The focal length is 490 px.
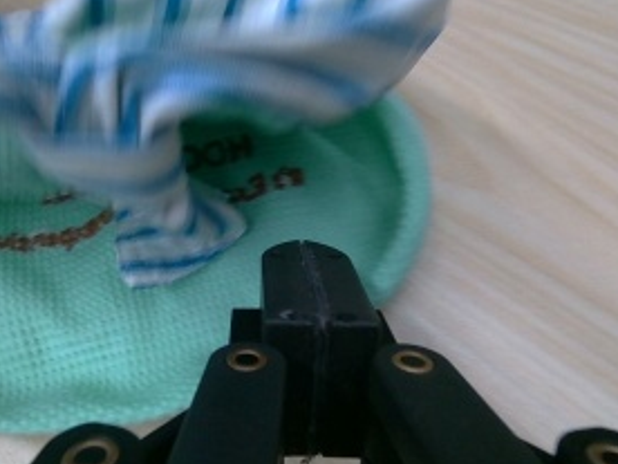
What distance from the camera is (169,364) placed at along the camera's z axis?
0.320ft

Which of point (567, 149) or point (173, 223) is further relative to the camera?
point (567, 149)

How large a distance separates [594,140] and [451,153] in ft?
0.141

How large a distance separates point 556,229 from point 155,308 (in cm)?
11.1

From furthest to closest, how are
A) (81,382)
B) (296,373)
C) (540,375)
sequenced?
(540,375) → (81,382) → (296,373)

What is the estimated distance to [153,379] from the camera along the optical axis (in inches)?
3.77

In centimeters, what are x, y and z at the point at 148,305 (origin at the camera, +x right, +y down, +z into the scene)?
(-3.6, 1.7, 10.6)

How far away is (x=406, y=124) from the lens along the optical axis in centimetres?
14.8

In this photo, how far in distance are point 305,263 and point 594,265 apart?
90 millimetres

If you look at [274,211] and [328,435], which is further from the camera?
[274,211]

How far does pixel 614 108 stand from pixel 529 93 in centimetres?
2.5

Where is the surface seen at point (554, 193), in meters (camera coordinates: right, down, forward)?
(0.070, -0.011, 0.149)

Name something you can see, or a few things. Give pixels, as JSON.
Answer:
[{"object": "round mint-green mesh cloth", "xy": [3, 321]}]

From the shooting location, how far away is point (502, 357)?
0.417 feet

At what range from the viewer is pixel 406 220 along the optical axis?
127 mm

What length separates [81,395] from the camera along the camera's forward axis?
0.311 feet

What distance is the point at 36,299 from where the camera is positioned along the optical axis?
0.106m

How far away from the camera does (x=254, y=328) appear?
0.277ft
